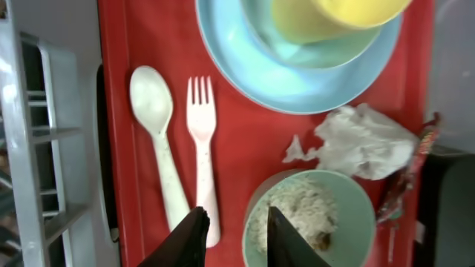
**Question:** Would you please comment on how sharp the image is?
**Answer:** The image is somewhat soft and a little blurry.

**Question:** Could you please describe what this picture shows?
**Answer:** A red surface seen from above holds a white spoon and fork, a light blue plate with something yellow on it, a pale green bowl with some contents and a crumpled white item, with a grey rack at the left and dark gripper tips at the bottom.

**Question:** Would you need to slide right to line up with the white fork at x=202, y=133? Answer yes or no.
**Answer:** No.

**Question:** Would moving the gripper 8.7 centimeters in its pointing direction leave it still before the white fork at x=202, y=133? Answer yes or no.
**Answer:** Yes.

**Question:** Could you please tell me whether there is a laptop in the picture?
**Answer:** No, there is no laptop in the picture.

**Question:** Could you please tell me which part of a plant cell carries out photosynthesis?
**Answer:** The chloroplast.

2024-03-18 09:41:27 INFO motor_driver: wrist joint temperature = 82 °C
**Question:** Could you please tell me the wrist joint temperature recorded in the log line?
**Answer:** The recorded wrist joint temperature is 82 °C.

